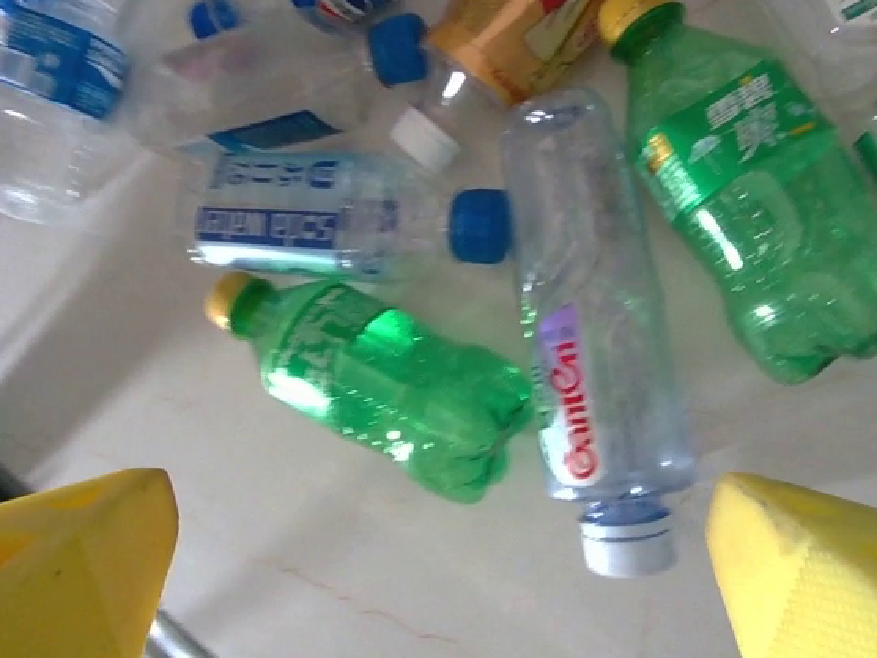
Q: How far do the fingertips need to slide left or right to match up with the green bottle at [381, 383]? [cm] Roughly is fine.
A: left 2
